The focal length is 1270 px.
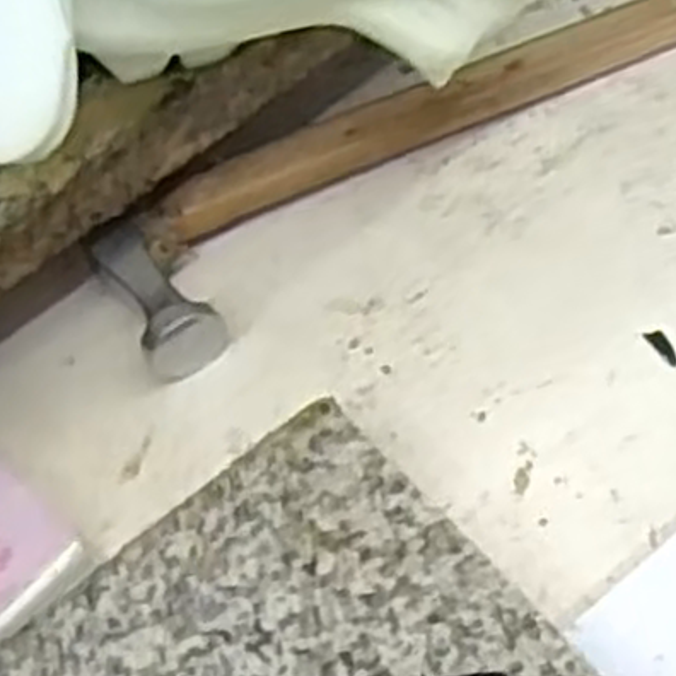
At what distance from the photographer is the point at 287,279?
1.479 feet

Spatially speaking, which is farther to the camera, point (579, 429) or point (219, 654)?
point (579, 429)

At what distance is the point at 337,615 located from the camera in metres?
0.354

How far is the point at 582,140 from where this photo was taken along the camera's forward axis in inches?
18.27

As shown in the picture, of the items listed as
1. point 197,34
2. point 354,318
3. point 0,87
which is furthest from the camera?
point 354,318

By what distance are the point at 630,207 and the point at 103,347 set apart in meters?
0.191

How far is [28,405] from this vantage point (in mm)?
427

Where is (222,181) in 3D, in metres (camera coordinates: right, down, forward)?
(-0.040, -0.055, 0.453)

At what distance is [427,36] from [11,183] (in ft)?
0.460

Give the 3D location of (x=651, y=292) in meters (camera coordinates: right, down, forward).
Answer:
(0.105, -0.015, 0.422)

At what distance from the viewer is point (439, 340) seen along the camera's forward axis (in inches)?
16.77

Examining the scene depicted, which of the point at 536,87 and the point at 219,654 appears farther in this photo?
the point at 536,87

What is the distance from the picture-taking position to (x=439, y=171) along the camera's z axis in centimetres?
46.5

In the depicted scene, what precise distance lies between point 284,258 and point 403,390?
0.072 m

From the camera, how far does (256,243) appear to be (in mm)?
460

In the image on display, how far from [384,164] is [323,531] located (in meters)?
0.155

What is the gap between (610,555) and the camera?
376 millimetres

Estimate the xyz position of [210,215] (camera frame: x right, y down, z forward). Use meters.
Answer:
(-0.045, -0.043, 0.451)

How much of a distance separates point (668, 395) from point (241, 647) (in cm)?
15.7

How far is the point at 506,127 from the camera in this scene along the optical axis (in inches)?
18.59

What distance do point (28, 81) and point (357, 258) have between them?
0.147 metres

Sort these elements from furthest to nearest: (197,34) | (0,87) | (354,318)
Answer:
1. (354,318)
2. (197,34)
3. (0,87)
